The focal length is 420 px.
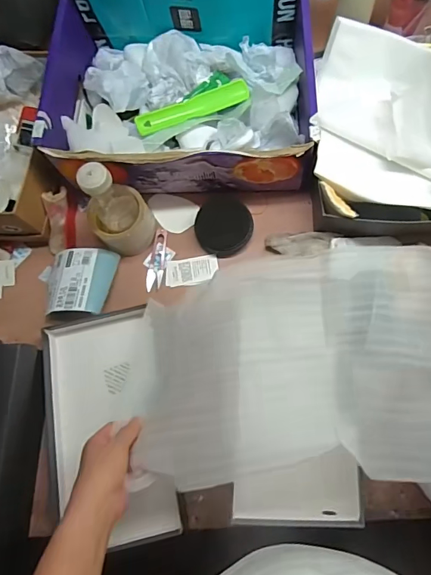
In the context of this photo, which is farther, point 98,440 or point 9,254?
point 9,254

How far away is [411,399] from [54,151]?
568 mm

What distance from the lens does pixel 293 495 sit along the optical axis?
0.505 meters

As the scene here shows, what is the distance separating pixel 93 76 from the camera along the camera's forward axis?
2.221 feet

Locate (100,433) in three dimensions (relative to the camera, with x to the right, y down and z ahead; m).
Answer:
(-0.137, 0.175, 0.549)

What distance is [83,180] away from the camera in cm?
53.7

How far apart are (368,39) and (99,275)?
564mm

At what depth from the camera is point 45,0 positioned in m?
0.653

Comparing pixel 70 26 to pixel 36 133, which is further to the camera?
pixel 70 26

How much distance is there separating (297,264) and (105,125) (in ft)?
1.315

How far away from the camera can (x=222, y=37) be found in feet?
2.272

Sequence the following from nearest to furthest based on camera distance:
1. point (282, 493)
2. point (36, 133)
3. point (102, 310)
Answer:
point (282, 493) < point (36, 133) < point (102, 310)

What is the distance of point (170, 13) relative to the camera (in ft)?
2.199

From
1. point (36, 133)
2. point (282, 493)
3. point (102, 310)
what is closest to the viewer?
point (282, 493)

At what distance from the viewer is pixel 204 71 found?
0.688 metres

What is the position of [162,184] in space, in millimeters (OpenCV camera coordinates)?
(-84, -171, 684)

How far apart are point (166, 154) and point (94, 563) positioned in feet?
1.565

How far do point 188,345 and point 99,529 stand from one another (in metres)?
0.206

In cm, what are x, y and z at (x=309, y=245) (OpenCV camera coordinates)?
(14.7, -6.6, 63.4)

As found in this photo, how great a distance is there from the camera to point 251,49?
67.1 cm

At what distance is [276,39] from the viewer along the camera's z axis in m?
0.694

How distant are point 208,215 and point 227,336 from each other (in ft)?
0.768

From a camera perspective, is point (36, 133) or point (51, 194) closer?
point (36, 133)
